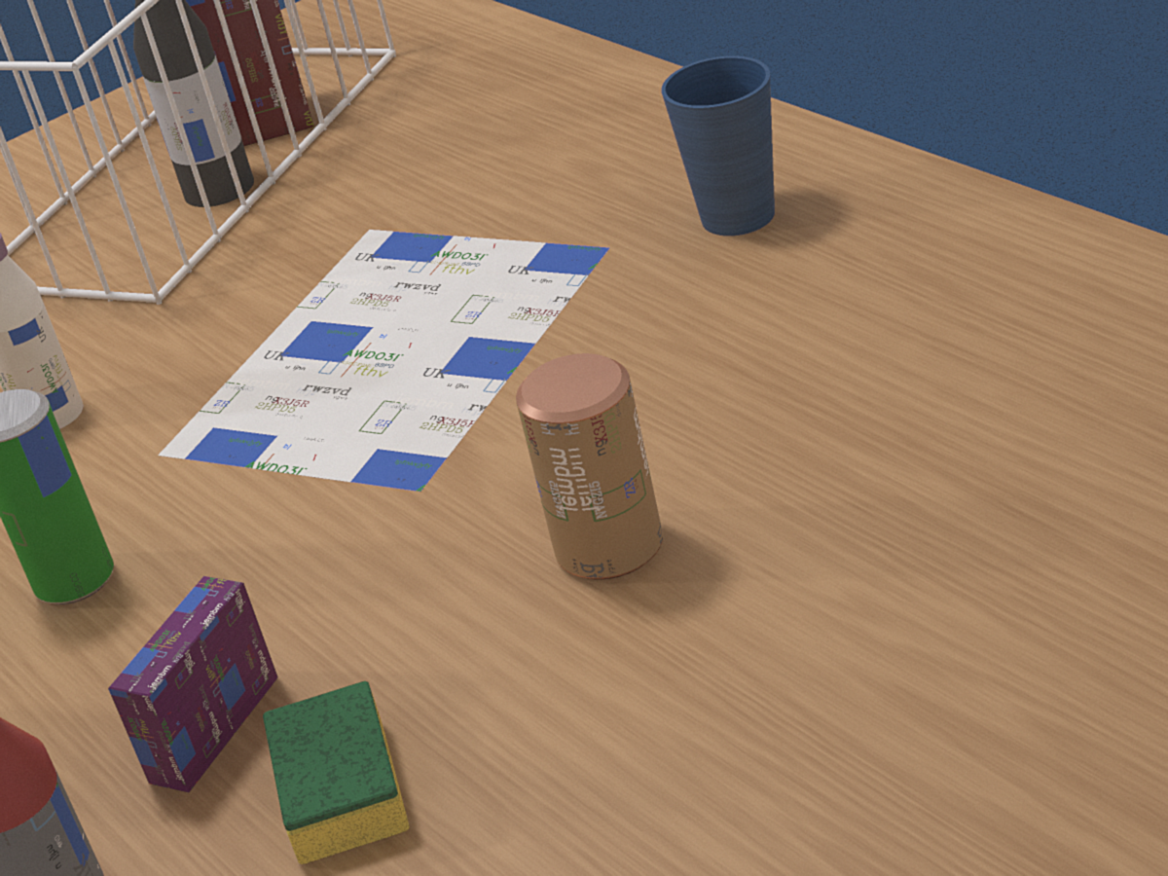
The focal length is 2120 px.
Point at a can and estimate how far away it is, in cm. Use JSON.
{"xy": [590, 465], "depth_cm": 119.5}
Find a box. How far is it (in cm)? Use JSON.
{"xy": [194, 683], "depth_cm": 115.7}
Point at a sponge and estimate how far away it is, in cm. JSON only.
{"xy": [334, 773], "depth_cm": 110.9}
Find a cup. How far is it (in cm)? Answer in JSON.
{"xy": [725, 140], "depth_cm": 148.7}
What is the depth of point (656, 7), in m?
4.002
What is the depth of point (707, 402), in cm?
137.6
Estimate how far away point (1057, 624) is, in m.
1.144
